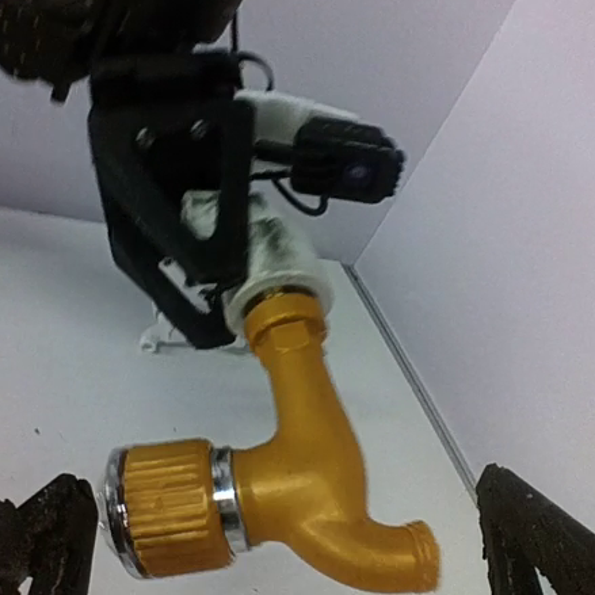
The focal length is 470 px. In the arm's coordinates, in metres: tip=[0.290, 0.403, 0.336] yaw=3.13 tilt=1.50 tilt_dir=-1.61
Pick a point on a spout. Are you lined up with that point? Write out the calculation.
Spout: at (300, 483)
Going straight down, the gripper lands at: (252, 548)
Error right in the image ≈ 0.007 m
Error up in the image ≈ 0.013 m
Image right, in the arm's axes = (cos(yaw), sin(yaw)) = (cos(3.13), sin(3.13)) = (-1.000, 0.012)
Image up, in the arm's axes = (-sin(yaw), cos(yaw)) = (-0.012, -1.000)
Move = error right × image right + error up × image up = 0.007 × (-1.000, 0.012) + 0.013 × (-0.012, -1.000) = (-0.007, -0.013) m
Goal = tip + move = (0.290, 0.403) + (-0.007, -0.013) = (0.283, 0.390) m
Distance to move = √((-0.007)² + (-0.013)²) = 0.015 m
Lined up (within 0.02 m)? 0.015 < 0.02, so yes
